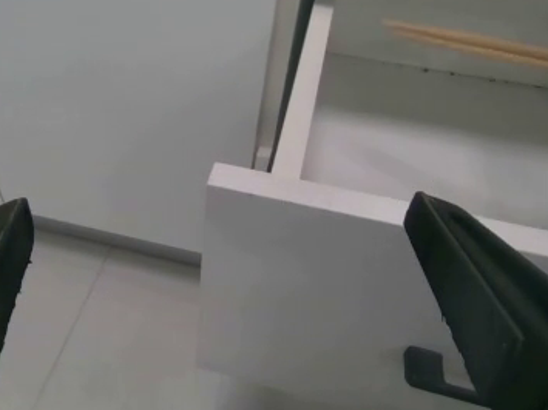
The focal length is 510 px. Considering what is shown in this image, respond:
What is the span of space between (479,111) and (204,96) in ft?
1.057

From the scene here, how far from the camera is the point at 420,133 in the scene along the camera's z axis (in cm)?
60.2

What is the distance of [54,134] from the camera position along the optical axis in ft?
2.079

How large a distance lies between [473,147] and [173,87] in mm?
334

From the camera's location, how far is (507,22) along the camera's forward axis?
0.635 metres

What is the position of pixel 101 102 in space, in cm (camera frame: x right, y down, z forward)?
(-20.8, -12.4, 58.7)

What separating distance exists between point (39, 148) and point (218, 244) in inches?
19.09

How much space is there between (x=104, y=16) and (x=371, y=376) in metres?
0.423

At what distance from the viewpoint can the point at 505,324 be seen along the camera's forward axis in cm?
9.9

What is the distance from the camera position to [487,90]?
0.672 metres

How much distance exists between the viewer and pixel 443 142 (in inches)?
23.42

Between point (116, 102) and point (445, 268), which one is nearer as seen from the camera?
point (445, 268)

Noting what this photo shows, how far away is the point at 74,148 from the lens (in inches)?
25.48

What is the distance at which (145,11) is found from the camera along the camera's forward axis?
0.500 meters

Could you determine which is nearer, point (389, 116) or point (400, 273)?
point (400, 273)

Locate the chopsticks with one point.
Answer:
[510, 53]

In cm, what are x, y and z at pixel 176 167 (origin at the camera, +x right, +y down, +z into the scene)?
(-12.8, -4.9, 64.4)

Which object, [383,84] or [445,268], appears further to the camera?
[383,84]
